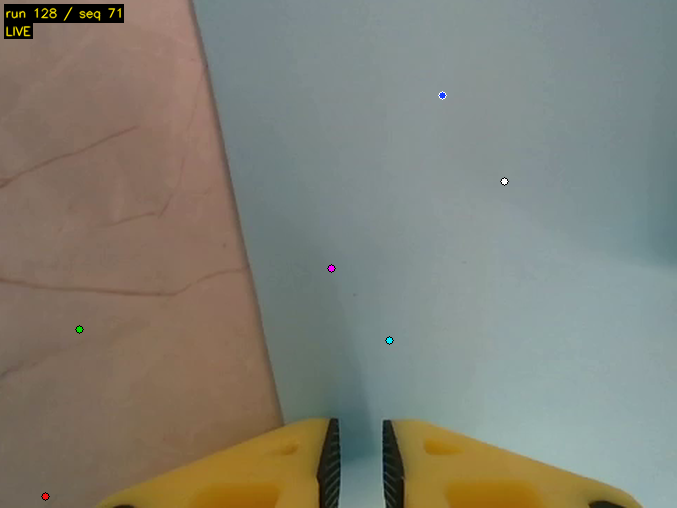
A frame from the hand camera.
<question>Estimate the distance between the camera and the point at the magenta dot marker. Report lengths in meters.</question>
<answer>0.090</answer>
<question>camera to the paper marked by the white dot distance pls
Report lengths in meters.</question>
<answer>0.101</answer>
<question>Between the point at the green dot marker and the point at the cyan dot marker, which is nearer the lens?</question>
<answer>point at the green dot marker</answer>
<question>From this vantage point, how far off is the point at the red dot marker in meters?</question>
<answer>0.079</answer>
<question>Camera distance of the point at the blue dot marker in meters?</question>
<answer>0.092</answer>
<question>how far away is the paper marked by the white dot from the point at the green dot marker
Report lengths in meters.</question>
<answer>0.075</answer>
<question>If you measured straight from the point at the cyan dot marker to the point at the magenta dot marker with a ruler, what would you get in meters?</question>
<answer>0.018</answer>
